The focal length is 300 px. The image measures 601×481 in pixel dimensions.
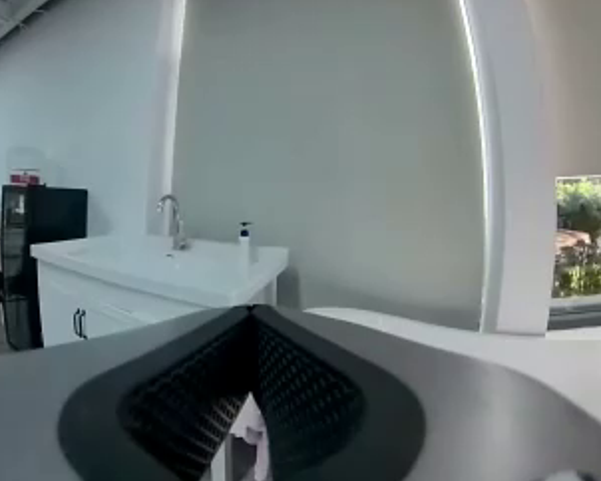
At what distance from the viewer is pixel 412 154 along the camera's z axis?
1.21 meters

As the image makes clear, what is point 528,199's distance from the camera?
97.9cm

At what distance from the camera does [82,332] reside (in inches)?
39.83

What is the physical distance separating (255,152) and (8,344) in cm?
201.5

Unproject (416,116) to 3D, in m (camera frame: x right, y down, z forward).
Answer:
(0.509, -0.503, 1.179)

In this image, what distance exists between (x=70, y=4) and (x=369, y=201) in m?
2.74

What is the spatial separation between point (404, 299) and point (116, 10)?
7.821ft

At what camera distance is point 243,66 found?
1.34 m

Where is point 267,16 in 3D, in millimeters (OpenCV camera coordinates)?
(-143, -1146, 1265)

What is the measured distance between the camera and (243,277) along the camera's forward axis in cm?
99.3

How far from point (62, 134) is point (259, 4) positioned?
162.3cm

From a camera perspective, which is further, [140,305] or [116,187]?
[116,187]

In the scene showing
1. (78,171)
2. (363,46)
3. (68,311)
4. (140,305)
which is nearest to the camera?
(140,305)

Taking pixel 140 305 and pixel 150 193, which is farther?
pixel 150 193

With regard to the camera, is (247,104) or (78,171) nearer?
(247,104)

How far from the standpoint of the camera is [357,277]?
1.35 metres

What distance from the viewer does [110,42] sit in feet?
4.58

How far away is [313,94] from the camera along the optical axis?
1.28 metres

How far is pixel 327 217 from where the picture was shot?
1348 millimetres

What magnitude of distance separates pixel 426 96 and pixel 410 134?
181 millimetres

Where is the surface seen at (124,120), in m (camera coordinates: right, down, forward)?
(-0.995, -0.647, 1.416)

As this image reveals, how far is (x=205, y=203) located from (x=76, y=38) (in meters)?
1.70

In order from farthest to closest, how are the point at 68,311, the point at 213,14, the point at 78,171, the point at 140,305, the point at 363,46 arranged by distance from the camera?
the point at 78,171 > the point at 213,14 > the point at 363,46 > the point at 68,311 > the point at 140,305
